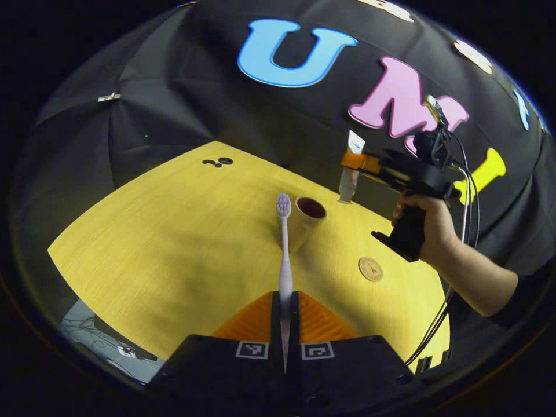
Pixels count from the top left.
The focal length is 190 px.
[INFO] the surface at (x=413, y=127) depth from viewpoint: 0.42 m
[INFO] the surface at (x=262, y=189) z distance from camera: 0.56 m
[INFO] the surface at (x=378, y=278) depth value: 0.40 m
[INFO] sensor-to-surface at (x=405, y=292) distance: 0.38 m
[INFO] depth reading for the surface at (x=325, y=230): 0.50 m
